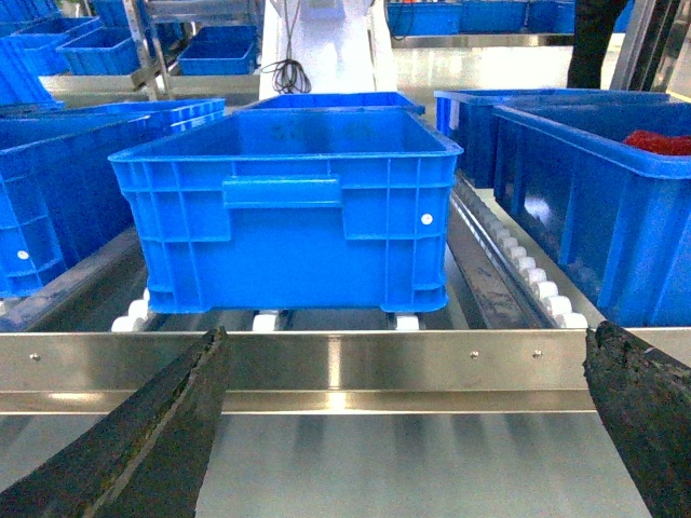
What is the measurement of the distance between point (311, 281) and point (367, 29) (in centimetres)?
142.6

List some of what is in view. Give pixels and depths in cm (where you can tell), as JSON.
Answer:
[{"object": "rail", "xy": [346, 362]}, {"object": "container", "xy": [286, 216], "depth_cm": 39.2}]

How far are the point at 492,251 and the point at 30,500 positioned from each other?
637 mm

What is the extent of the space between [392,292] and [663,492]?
363 mm

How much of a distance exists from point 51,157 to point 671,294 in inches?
26.61

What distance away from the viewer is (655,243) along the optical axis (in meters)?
0.37

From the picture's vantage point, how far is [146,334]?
0.38 m

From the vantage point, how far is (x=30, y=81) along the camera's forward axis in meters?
1.19

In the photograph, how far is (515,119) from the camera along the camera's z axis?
0.66 meters

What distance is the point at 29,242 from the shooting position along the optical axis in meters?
0.48

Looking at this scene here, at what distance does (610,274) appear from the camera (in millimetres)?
420

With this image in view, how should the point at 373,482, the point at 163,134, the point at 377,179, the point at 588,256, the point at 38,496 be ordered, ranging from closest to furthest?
the point at 38,496, the point at 377,179, the point at 588,256, the point at 373,482, the point at 163,134

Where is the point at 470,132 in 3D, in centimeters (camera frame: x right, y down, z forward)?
(23.4, -27.1, 85.0)

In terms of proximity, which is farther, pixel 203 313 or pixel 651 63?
pixel 651 63

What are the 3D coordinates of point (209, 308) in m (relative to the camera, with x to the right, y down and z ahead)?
(-0.145, 0.040, 0.440)

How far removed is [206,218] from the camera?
1.304 feet

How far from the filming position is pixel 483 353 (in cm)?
38.9

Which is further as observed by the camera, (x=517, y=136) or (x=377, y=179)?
(x=517, y=136)
